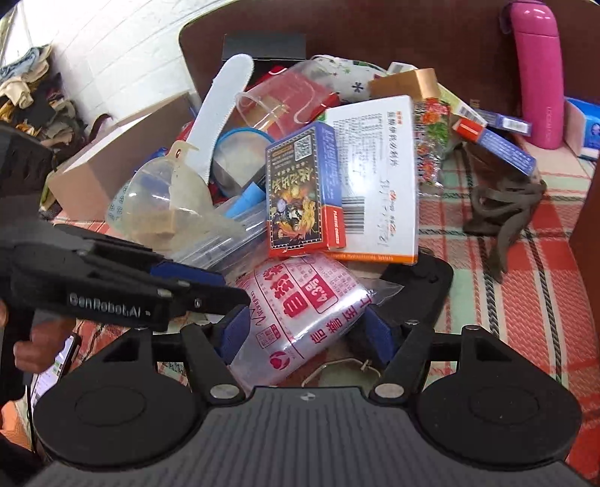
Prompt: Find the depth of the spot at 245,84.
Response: 244 millimeters

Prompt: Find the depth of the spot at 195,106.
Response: 487 millimeters

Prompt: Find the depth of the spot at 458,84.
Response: 308 millimeters

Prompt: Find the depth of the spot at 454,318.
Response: 167 millimeters

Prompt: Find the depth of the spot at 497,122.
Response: 246 millimeters

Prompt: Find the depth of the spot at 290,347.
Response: 146 millimeters

